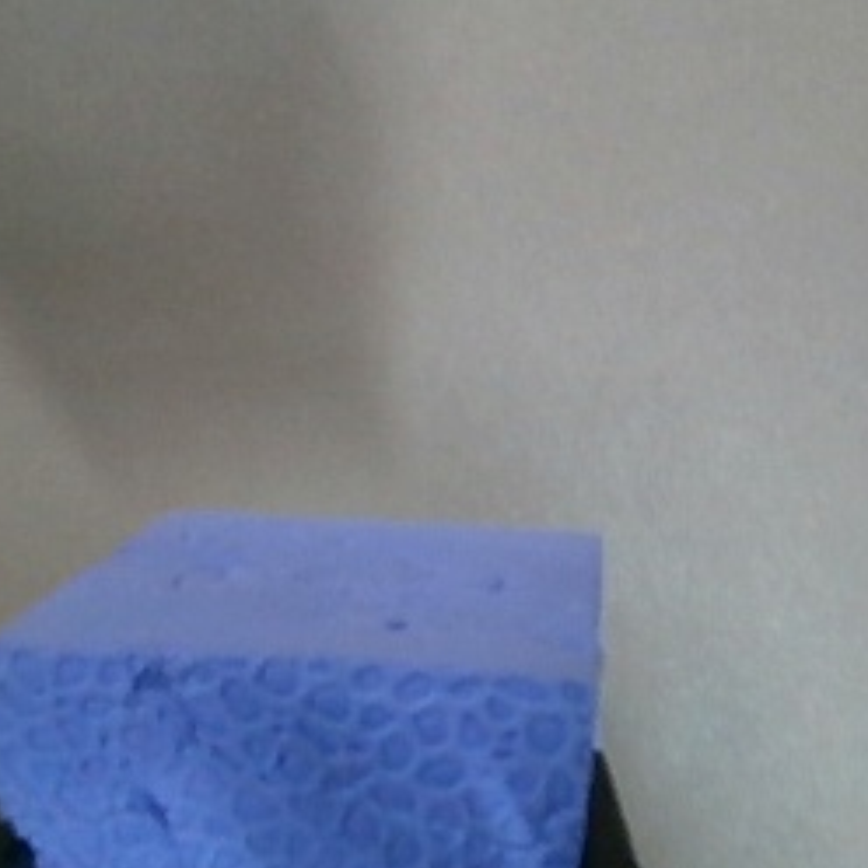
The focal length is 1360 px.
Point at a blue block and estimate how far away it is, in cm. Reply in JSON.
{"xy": [288, 750], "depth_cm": 12.4}
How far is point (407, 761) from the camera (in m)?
0.123
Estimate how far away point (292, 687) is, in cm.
12.3
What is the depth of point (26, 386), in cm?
27.3
